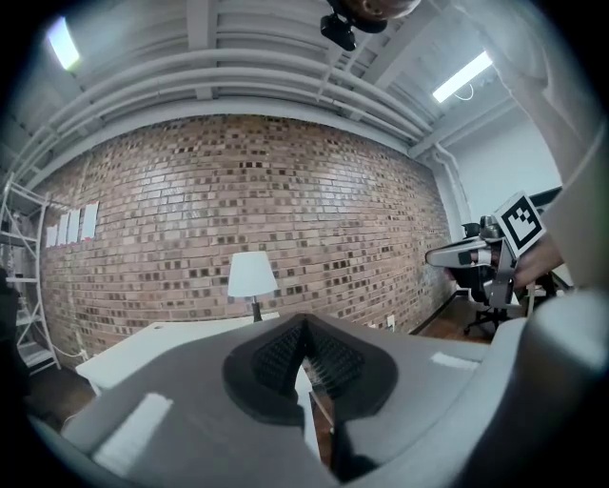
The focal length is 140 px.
1. Who's farther from the camera here, the point at (381, 300) or the point at (175, 233)?
the point at (381, 300)
2. what's the real distance the point at (383, 158) to the point at (242, 224)
174.0 cm
3. Could you estimate how far the point at (242, 224) is from the camera?
86.3 cm
4. Checking: how far is the point at (383, 158) from my camera right now?
146.4 cm
5. With the point at (324, 268) as zero, what's the depth of the point at (427, 243)?
53.1 cm
6. Along the viewing direction, how far away is the point at (182, 221)?
74.1 cm
7. how far is it the point at (381, 300) to the point at (182, 221)
163.3 cm
